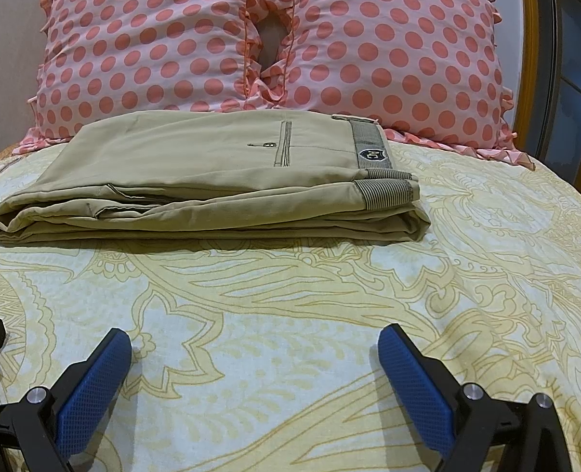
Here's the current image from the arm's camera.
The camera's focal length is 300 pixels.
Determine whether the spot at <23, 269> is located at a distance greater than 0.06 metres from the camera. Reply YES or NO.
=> YES
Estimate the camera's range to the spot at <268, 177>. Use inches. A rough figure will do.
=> 7 inches
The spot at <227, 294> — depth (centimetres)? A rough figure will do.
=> 14 centimetres
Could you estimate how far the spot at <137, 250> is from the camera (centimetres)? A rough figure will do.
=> 16 centimetres
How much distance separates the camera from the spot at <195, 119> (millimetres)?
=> 302 millimetres
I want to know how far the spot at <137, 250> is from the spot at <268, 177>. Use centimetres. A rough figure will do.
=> 9 centimetres
